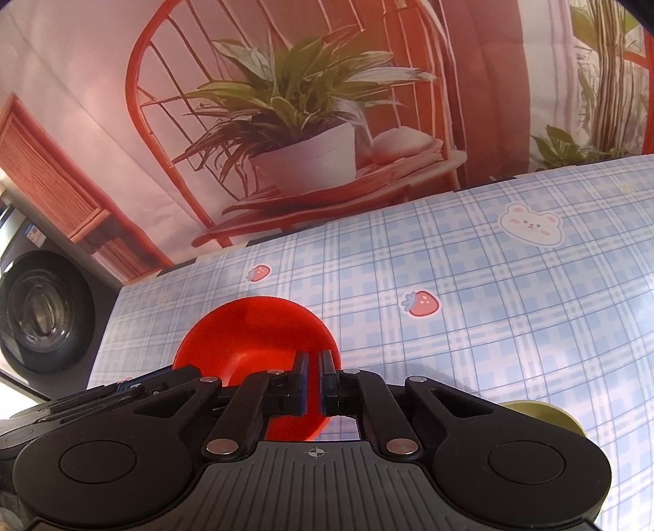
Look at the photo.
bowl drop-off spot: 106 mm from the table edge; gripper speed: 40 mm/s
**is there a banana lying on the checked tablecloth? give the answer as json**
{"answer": "no"}

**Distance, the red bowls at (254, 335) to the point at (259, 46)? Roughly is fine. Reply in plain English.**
Roughly 31 cm in a straight line.

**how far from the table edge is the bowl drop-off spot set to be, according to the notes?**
the drop-off spot is set at 106 mm from the table edge.

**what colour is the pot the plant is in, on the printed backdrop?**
white or pale pink

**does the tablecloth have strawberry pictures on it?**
yes, there are strawberries on the tablecloth.

